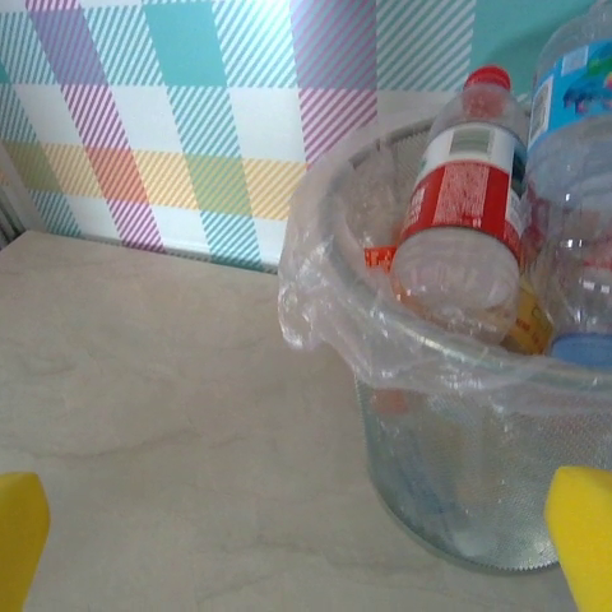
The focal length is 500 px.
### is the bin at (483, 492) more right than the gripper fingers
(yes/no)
yes

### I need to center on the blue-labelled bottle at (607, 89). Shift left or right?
Right, that's it.

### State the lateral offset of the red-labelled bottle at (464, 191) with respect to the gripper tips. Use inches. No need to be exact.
Should be 3 in to the right.

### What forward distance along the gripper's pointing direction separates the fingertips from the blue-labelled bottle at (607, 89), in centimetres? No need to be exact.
Roughly 18 cm.

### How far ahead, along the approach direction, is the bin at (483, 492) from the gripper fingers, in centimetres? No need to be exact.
Roughly 16 cm ahead of the tips.

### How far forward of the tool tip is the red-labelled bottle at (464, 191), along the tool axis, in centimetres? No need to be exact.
The red-labelled bottle at (464, 191) is 19 cm ahead.

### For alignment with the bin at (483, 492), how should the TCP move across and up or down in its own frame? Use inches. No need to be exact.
It's 5 in to the right and 7 in down.

